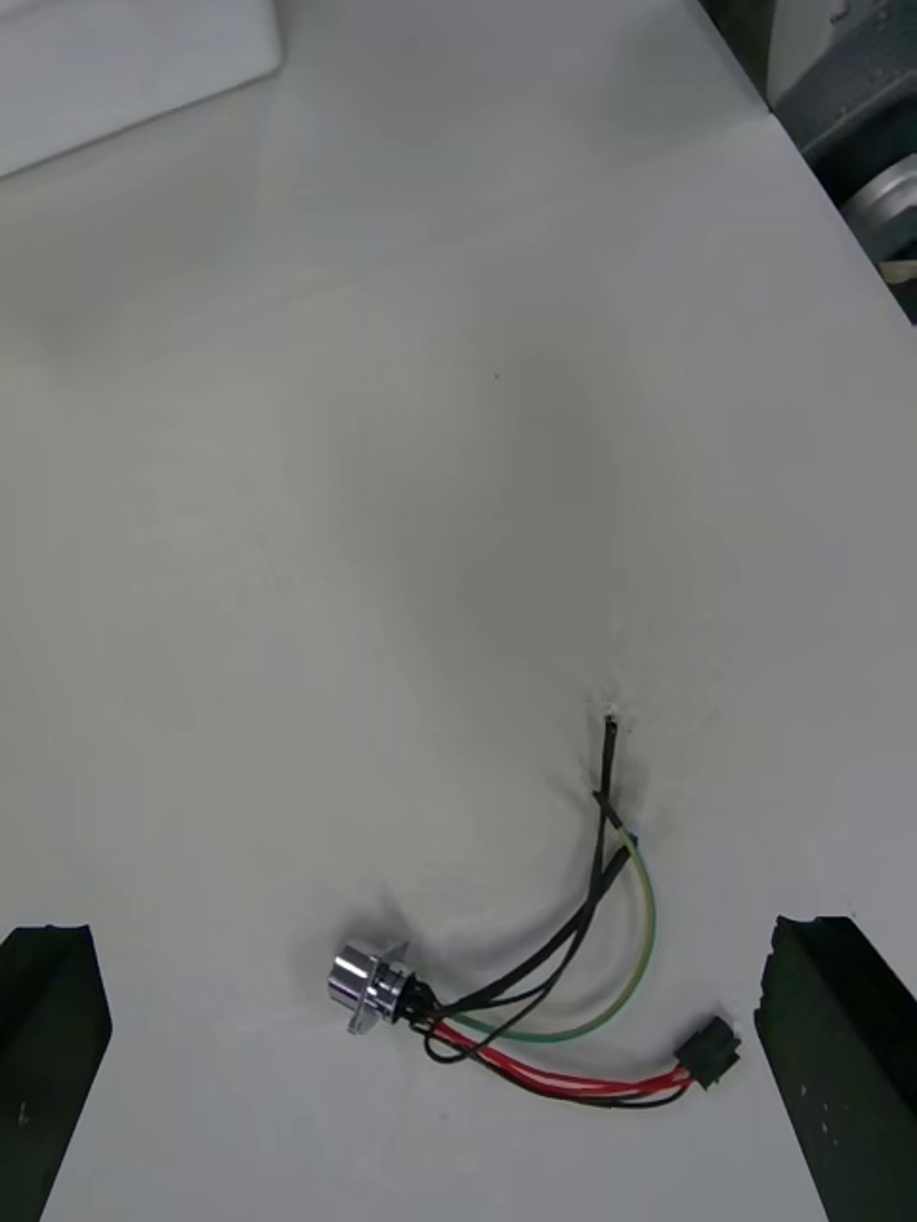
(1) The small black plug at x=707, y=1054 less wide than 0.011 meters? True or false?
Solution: False.
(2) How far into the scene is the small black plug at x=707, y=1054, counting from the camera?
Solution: It's 31.0 centimeters away.
